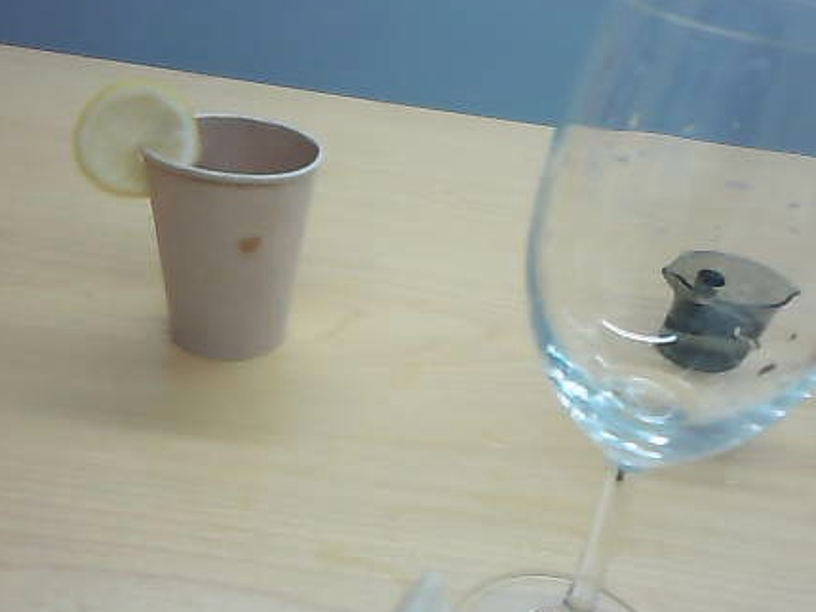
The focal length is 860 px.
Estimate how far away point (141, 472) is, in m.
0.321
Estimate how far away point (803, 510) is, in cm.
35.7
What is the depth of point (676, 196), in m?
0.167
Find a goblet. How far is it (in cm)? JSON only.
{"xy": [725, 253], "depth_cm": 16.8}
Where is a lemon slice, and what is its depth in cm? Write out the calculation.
Position in the image: (126, 135)
Opposite edges: (81, 172), (180, 102)
Size in pixels = √((180 - 81)² + (172 - 102)²) = 121 px
Actual size ≈ 4.8 cm
Depth = focal length · actual size / size in pixels = 860 · 4.8 / 121 = 34.1 cm
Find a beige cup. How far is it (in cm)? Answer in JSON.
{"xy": [234, 236], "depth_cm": 35.2}
